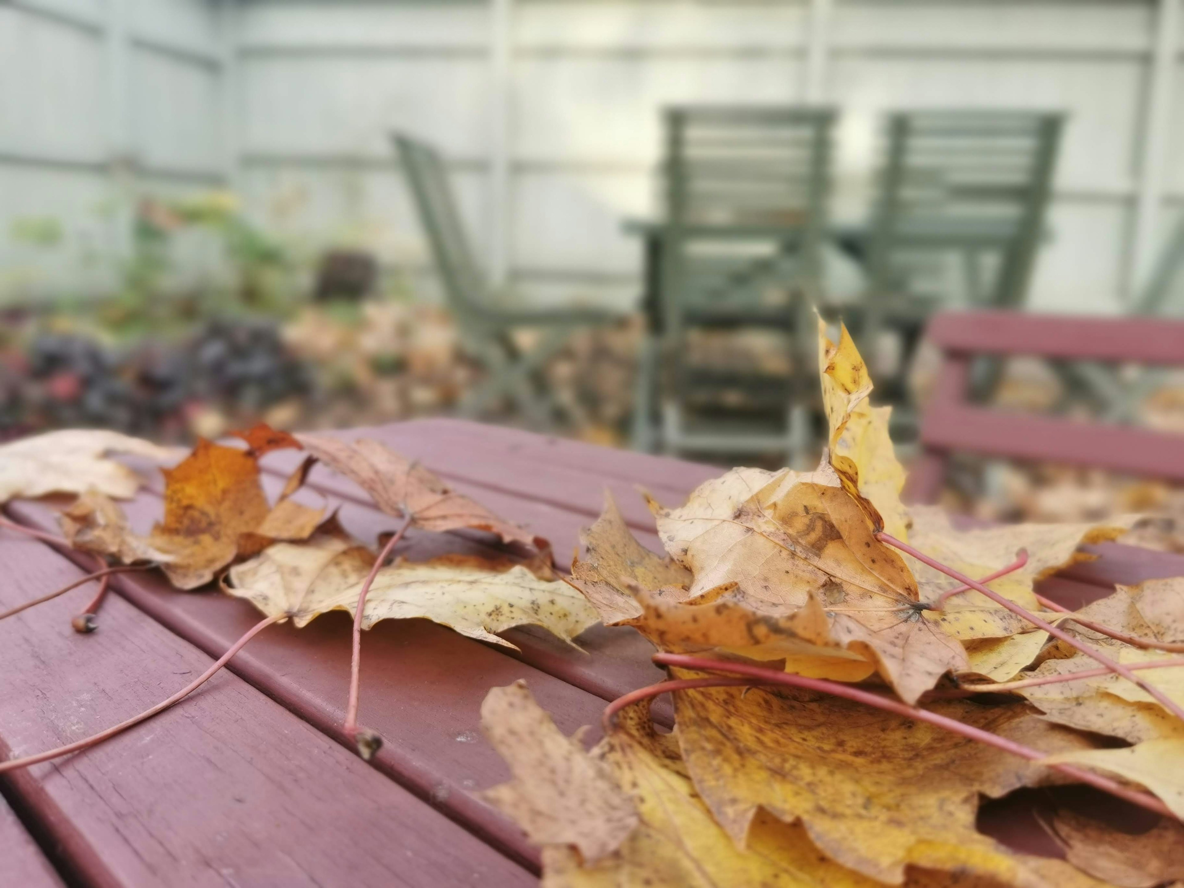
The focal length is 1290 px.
Question: please estimate depth for the autumn leaf seen at [404, 587]
No need to be exact. Say it as you would aloud.
Answer: sixteen inches

Question: How far is the yellow maple leaf seen at [858, 433] from where the picture was taken? No need to be exact. Say it as you would aloud.
Answer: sixteen inches

